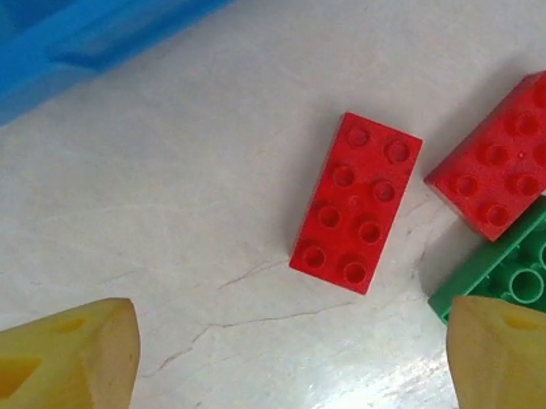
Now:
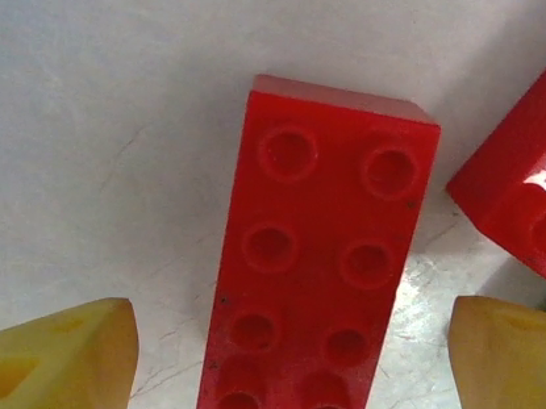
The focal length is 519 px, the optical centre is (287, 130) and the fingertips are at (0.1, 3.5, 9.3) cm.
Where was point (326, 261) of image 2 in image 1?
[367, 188]
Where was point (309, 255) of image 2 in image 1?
[360, 184]
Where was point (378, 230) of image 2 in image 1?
[392, 176]
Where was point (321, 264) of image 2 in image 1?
[364, 189]
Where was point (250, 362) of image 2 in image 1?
[322, 239]
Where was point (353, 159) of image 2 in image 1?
[384, 145]
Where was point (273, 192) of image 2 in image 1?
[349, 152]
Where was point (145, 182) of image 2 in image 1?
[278, 154]
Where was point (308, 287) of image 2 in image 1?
[357, 200]
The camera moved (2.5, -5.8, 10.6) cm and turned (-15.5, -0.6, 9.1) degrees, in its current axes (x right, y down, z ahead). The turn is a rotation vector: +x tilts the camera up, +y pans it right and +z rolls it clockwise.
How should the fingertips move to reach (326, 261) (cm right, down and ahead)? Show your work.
Match in image 1: (367, 188)
Lens distortion: small
Without the rotation = (367, 188) rotated by (15.5, 0.6, -9.1) degrees = (370, 33)
Disparity in y = 33 - 261 = -228 px
Pixels from centre = 33 - 130 = -97 px
Depth = (focal length * move down - pixels from centre * move ahead) / disparity = (519 * (-5.8) - (-97) * 10.6) / (-228) = (-3010.2 - (-1028.2)) / (-228) = -1982 / (-228) = 8.7 cm
Right of the camera = (x - centre x) * depth / focal length = (326 - 287) * 8.7 / 519 = 0.7 cm
Down from the camera = (y - centre y) * depth / focal length = (261 - 130) * 8.7 / 519 = 2.2 cm
From the fingertips = (right, down, depth) - fingertips = (0.7, 2.2, 8.7) - (0.1, 3.5, 9.3) = (0.6, -1.3, -0.6) cm
Between the fingers? maybe
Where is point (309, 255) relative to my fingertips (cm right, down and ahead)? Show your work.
Match in image 1: (360, 184)
Lens distortion: small
Without the rotation = (360, 184) rotated by (15.5, 0.6, -9.1) degrees = (363, 30)
Disparity in y = 30 - 255 = -225 px
Pixels from centre = 30 - 130 = -100 px
Depth = (focal length * move down - pixels from centre * move ahead) / disparity = (519 * (-5.8) - (-100) * 10.6) / (-225) = (-3010.2 - (-1060)) / (-225) = -1950.2 / (-225) = 8.7 cm
Right of the camera = (x - centre x) * depth / focal length = (309 - 287) * 8.7 / 519 = 0.4 cm
Down from the camera = (y - centre y) * depth / focal length = (255 - 130) * 8.7 / 519 = 2.1 cm
From the fingertips = (right, down, depth) - fingertips = (0.4, 2.1, 8.7) - (0.1, 3.5, 9.3) = (0.3, -1.4, -0.6) cm
Between the fingers? maybe
